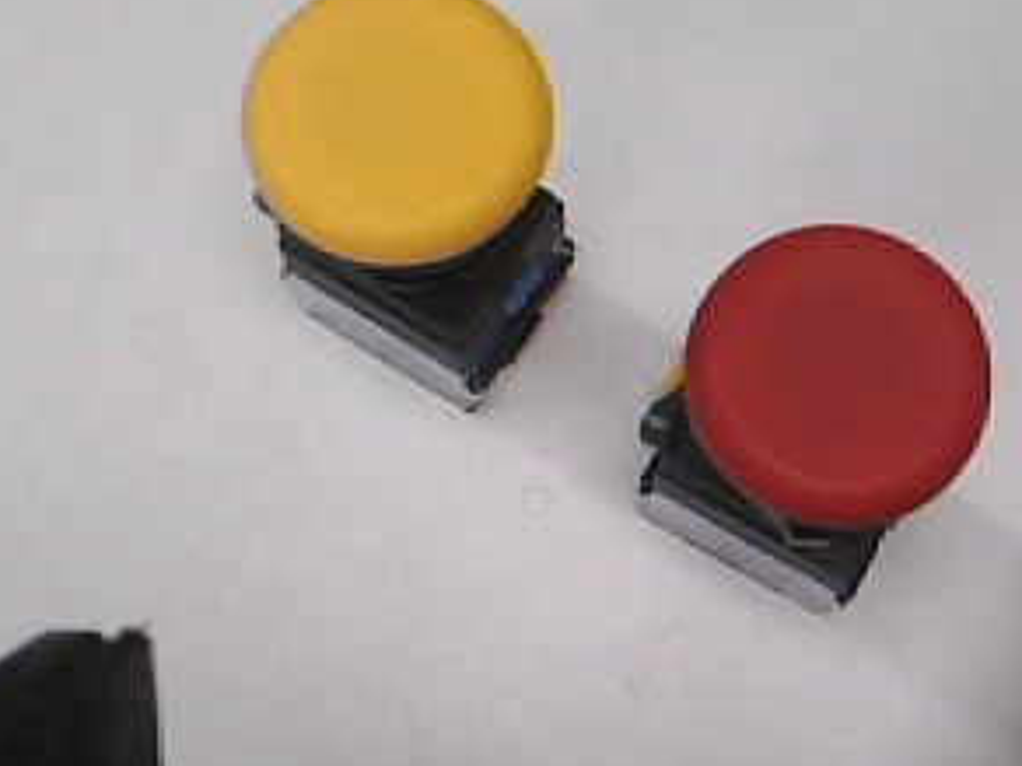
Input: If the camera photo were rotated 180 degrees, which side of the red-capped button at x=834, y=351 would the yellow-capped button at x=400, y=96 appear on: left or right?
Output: right
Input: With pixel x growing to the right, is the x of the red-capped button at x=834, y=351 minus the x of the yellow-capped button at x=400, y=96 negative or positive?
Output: positive
